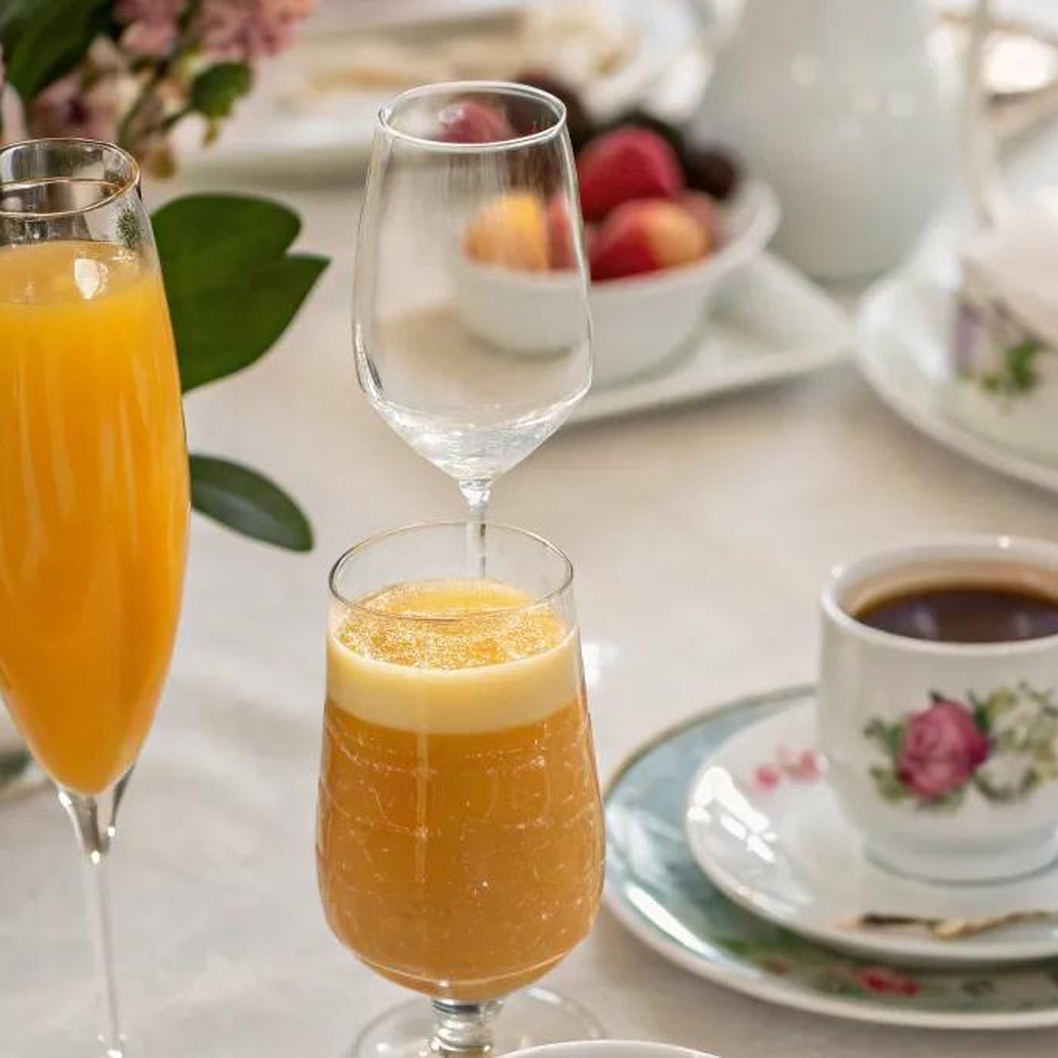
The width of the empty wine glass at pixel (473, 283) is 2.2 inches.
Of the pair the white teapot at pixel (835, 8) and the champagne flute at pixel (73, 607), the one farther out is the white teapot.
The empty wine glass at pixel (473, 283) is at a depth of 39.5 inches.
